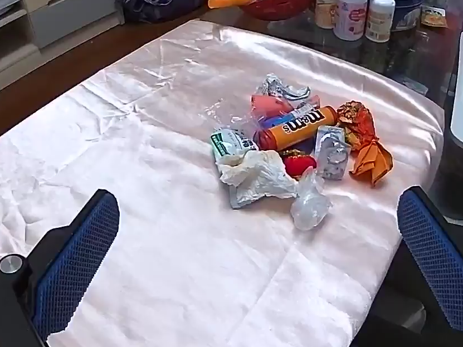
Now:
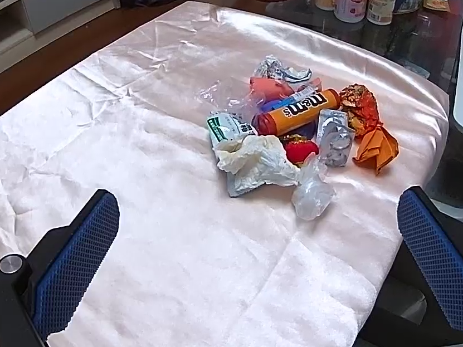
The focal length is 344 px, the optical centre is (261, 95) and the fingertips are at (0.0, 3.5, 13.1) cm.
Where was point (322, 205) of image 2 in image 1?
[319, 216]
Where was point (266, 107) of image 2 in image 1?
[266, 124]
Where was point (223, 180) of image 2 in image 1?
[225, 193]
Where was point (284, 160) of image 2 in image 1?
[284, 174]
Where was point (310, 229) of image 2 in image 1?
[307, 238]
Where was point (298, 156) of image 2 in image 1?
[296, 170]
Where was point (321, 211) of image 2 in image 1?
[318, 221]
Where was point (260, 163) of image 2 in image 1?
[261, 176]
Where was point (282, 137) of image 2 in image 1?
[281, 152]
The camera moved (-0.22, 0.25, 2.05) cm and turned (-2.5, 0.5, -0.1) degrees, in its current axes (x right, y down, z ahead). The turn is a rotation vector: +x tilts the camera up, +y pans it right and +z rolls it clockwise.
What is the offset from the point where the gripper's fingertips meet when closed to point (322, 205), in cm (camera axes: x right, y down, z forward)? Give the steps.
In image 1: (319, 216)
Lens distortion: small
Corrected for the turn = (319, 216) rotated by (2.5, -0.5, 0.1) degrees = (315, 199)
Disparity in x = 315 - 322 = -7 px, too small to triangulate
Depth by eye ≈ 29.1 cm
Right of the camera ≈ 5.5 cm
Down from the camera ≈ 9.8 cm
Offset = (right, down, depth) - fingertips = (5.5, 9.8, 29.1) - (0.0, 3.5, 13.1) = (5.5, 6.3, 16.0) cm
Would the fingertips close on that exact spot? no
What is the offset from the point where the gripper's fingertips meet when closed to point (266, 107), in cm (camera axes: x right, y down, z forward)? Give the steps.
In image 1: (266, 124)
Lens distortion: small
Corrected for the turn = (266, 124) rotated by (2.5, -0.5, 0.1) degrees = (263, 109)
Disparity in x = 263 - 266 = -3 px, too small to triangulate
Depth by eye ≈ 39.8 cm
Right of the camera = (x - centre x) × depth / focal length = (266 - 261) × 39.8 / 344 = 0.6 cm
Down from the camera = (y - centre y) × depth / focal length = (107 - 95) × 39.8 / 344 = 1.4 cm
Offset = (right, down, depth) - fingertips = (0.6, 1.4, 39.8) - (0.0, 3.5, 13.1) = (0.6, -2.1, 26.7) cm
Would the fingertips close on that exact spot? no
